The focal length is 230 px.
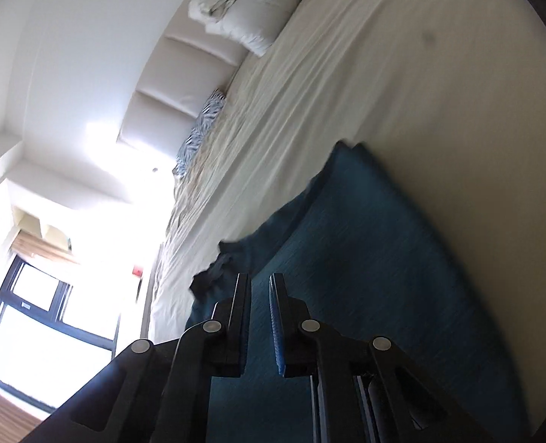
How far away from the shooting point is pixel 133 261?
7.426 ft

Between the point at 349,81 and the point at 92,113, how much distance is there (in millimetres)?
2172

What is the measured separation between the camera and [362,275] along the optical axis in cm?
14.5

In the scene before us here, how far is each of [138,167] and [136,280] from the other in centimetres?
139.1

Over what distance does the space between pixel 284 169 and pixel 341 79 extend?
0.467 feet

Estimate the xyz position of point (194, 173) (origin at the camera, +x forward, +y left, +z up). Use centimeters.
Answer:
(105.2, 37.3, 23.1)

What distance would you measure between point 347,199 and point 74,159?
258.4 cm

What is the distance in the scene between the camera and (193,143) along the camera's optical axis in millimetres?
1316

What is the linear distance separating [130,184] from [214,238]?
2.070m

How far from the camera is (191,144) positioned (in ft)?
4.388

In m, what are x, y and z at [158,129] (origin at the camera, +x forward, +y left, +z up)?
(1.481, 0.838, 0.688)

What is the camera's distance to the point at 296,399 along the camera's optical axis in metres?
0.137

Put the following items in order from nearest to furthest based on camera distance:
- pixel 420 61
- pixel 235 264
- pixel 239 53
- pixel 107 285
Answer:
pixel 420 61
pixel 235 264
pixel 239 53
pixel 107 285

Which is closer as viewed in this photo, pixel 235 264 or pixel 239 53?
pixel 235 264

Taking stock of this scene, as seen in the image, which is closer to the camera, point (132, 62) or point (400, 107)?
point (400, 107)

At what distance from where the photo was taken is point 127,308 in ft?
7.112

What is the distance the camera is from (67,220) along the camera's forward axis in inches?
66.34

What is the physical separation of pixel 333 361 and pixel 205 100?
1.621 m

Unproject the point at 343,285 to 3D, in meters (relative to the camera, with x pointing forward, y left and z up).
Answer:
(0.154, -0.050, -0.044)

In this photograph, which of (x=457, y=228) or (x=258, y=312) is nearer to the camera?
(x=457, y=228)

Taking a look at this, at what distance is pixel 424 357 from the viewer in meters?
0.089

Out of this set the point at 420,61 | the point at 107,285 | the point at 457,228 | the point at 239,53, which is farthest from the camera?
the point at 107,285

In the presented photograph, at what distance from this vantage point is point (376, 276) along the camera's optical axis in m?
0.137
